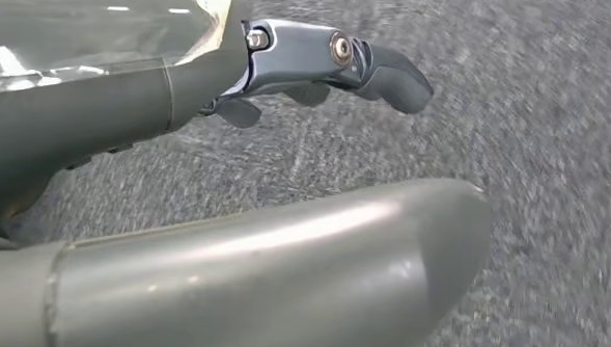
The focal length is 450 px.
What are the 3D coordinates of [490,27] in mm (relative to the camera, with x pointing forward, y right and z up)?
(568, 232, 183)

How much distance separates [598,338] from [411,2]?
46.4cm

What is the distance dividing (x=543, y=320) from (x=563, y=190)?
0.15m

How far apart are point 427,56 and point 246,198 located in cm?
30.9

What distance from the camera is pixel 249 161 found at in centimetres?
63.7

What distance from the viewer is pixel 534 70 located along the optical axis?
1.758 ft

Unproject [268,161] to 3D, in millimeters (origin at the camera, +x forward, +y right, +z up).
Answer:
(627, -52, 16)

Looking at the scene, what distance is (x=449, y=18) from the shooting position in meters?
0.59

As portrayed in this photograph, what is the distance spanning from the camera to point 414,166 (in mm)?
554

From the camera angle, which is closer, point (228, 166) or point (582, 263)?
point (582, 263)

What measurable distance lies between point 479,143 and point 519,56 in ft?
0.39

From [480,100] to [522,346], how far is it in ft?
0.95

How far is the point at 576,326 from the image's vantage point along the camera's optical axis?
45.1 centimetres

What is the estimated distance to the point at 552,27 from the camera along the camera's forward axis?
54.1 centimetres

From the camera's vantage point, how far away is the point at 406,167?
55.8 centimetres

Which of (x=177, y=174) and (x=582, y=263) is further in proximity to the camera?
(x=177, y=174)

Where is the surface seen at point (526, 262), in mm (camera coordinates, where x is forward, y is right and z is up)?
(484, 246, -99)

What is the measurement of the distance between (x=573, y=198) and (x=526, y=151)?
0.07 meters

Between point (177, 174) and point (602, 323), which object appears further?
point (177, 174)

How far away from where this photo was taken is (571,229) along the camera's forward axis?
18.80 inches

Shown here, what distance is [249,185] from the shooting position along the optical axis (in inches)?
24.92
